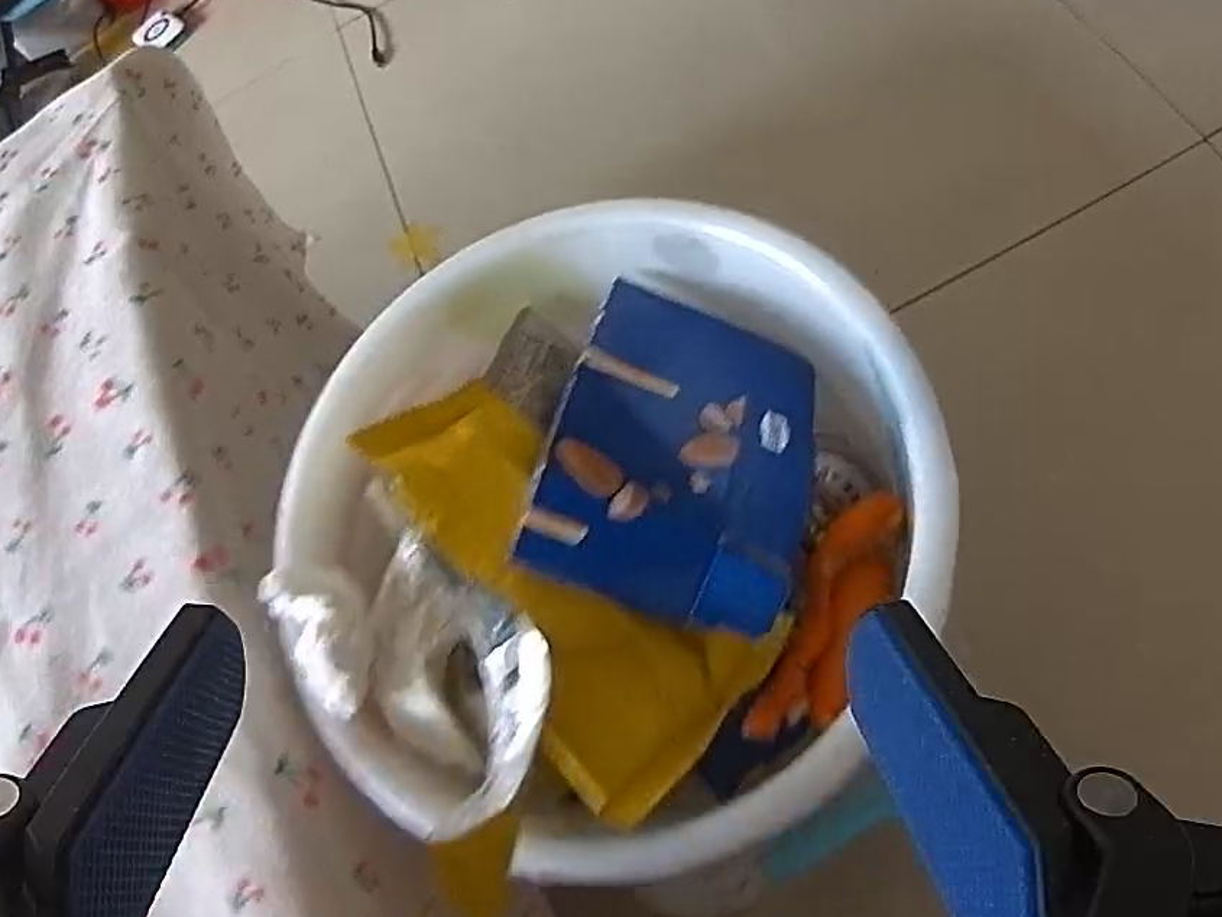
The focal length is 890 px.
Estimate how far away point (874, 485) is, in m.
0.259
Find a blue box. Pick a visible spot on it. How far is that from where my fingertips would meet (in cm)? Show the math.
Where the fingertips would meet: at (555, 623), depth ~ 12.9 cm
Blue box: at (674, 479), depth ~ 21.9 cm
Ahead = object depth - fingertip depth = 21.9 - 12.9 = 9.0 cm
Right of the fingertips ~ 3.0 cm
Down from the fingertips ~ -1.1 cm
Total distance = sqrt(ahead**2 + right**2 + down**2) = sqrt(9.0**2 + 3.0**2 + (-1.1)**2) = 9.6 cm
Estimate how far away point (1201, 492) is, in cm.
43.6
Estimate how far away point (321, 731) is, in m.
0.221
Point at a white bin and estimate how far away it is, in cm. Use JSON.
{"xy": [723, 263], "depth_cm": 25.8}
